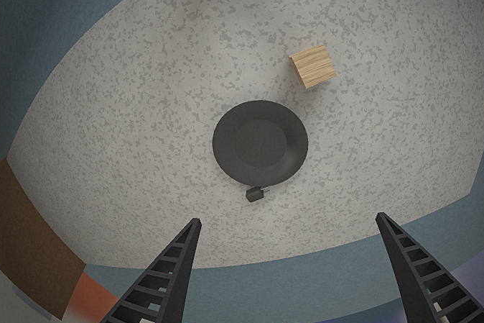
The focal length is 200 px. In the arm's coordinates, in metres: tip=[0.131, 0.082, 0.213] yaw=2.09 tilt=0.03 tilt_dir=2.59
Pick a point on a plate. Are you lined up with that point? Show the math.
Plate: pixel (260, 143)
Where the gripper would land: (273, 106)
Error right in the picture ≈ -0.026 m
Error up in the picture ≈ -0.072 m
Picture right, in the arm's axes = (cos(yaw), sin(yaw)) = (cos(2.09), sin(2.09)) = (-0.496, 0.868)
Picture up, in the arm's axes = (-sin(yaw), cos(yaw)) = (-0.868, -0.496)
Move = error right × picture right + error up × picture up = -0.026 × (-0.496, 0.868) + (-0.072) × (-0.868, -0.496) = (0.075, 0.013) m
Target = tip + move = (0.131, 0.082) + (0.075, 0.013) = (0.206, 0.095) m
Length of the move = √(0.075² + 0.013²) = 0.076 m
Lined up (within 0.02 m)? 0.076 ≥ 0.02, so no
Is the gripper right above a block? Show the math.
Block: pixel (312, 65)
Where the gripper would land: (273, 106)
Error right in the picture ≈ 0.054 m
Error up in the picture ≈ 0.069 m
Picture right, in the arm's axes = (cos(yaw), sin(yaw)) = (cos(2.09), sin(2.09)) = (-0.496, 0.868)
Picture up, in the arm's axes = (-sin(yaw), cos(yaw)) = (-0.868, -0.496)
Move = error right × picture right + error up × picture up = 0.054 × (-0.496, 0.868) + 0.069 × (-0.868, -0.496) = (-0.087, 0.013) m
Target = tip + move = (0.131, 0.082) + (-0.087, 0.013) = (0.044, 0.095) m
Length of the move = √((-0.087)² + 0.013²) = 0.088 m
Lined up (within 0.02 m)? 0.088 ≥ 0.02, so no
